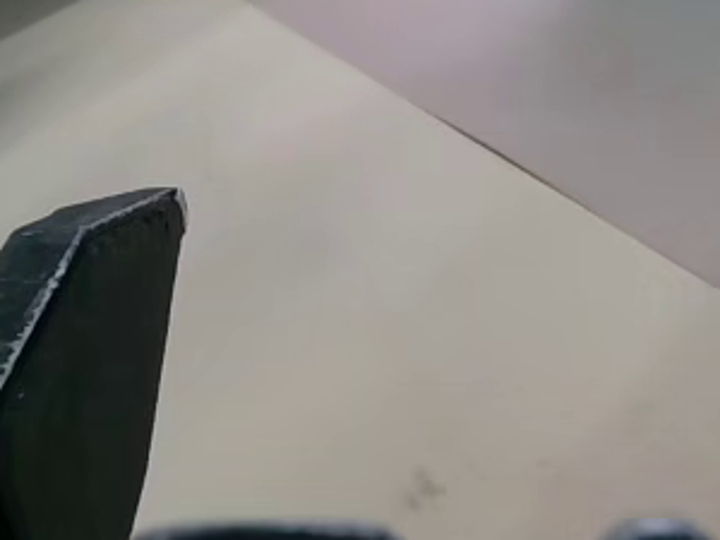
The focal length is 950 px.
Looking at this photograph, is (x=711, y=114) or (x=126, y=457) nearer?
(x=126, y=457)

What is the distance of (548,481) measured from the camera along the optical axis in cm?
23.5

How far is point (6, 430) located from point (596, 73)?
0.327 m

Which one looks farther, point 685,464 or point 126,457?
point 685,464

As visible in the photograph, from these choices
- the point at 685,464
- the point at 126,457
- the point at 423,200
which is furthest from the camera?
the point at 423,200

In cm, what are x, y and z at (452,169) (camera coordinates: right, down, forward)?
(3.2, -3.5, 32.5)

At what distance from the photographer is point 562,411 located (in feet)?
0.815

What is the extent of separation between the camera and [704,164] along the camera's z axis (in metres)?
0.310

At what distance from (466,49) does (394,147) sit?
0.069m

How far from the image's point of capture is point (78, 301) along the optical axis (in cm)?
7.3

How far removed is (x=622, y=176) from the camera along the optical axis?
312 millimetres

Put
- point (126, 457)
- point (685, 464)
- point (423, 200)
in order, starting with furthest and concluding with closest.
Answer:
point (423, 200), point (685, 464), point (126, 457)

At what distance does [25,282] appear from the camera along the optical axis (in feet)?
0.231

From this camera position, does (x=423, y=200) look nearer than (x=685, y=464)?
No

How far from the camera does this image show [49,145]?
36.5 centimetres

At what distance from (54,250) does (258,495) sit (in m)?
0.177

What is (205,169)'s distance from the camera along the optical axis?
343 millimetres

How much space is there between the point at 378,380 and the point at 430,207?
7.2 centimetres

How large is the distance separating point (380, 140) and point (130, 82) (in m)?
0.118

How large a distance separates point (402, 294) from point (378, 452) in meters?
0.056

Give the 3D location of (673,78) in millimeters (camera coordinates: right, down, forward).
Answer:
(119, -73, 347)

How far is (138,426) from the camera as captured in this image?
0.283 ft

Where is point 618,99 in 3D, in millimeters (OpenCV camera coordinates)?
(96, -63, 342)
